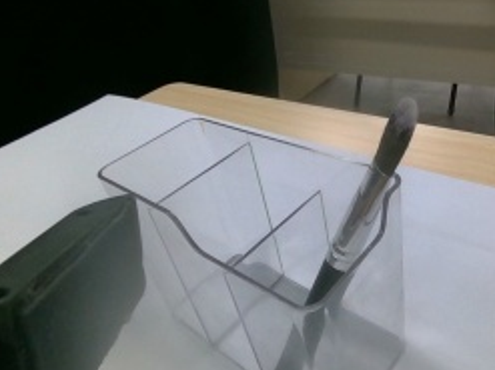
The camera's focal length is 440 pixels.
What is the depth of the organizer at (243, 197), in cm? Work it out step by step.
Physical size: about 15.5 cm
Edge pixels: (151, 140), (402, 338)
Apparent size = sqrt((402 - 151)^2 + (338 - 140)^2) = 320 px
Distance = focal length * physical size / apparent size = 440 * 15.5 / 320 = 21.3 cm
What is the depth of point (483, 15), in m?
1.260
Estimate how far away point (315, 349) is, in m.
0.149
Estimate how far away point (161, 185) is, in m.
0.223
